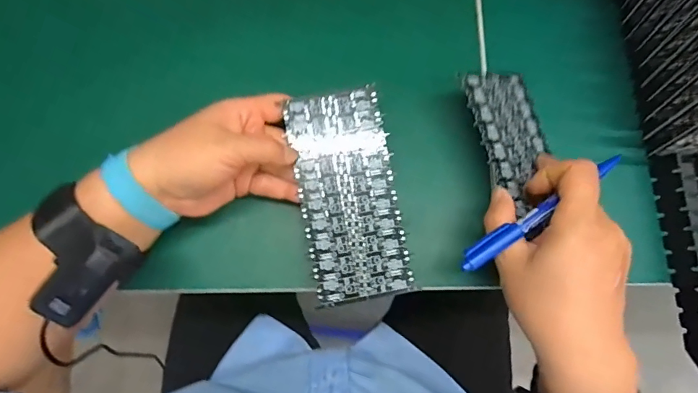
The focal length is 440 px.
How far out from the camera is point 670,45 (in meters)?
0.34

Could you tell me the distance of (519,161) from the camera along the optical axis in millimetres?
351

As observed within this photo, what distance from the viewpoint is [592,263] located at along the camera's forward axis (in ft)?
0.89

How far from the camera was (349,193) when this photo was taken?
34.5cm

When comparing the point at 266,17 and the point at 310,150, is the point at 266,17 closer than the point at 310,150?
No

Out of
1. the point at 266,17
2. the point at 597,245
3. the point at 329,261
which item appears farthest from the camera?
the point at 266,17

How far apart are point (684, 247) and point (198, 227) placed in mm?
382

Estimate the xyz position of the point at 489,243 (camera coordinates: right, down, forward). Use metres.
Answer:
(0.091, 0.031, 0.288)

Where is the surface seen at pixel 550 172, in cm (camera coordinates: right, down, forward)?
(13.8, -1.7, 30.3)

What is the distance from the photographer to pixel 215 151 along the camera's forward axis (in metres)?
0.30

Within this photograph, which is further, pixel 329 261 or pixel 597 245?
pixel 329 261

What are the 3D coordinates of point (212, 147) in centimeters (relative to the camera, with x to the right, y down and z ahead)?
(-9.3, -3.4, 30.1)

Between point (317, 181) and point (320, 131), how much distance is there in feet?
0.13

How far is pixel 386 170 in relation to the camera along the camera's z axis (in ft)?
1.13

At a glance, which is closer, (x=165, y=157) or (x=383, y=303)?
(x=165, y=157)

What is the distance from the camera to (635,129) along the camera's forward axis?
387 millimetres

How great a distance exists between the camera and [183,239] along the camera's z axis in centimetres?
36.1

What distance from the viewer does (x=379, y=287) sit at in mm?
338

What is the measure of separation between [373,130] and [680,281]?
26.4 cm

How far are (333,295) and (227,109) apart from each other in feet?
0.53

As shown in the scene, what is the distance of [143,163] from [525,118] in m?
0.30

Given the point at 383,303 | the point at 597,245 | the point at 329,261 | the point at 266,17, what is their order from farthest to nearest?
the point at 383,303 → the point at 266,17 → the point at 329,261 → the point at 597,245

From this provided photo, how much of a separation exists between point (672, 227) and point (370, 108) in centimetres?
25.8
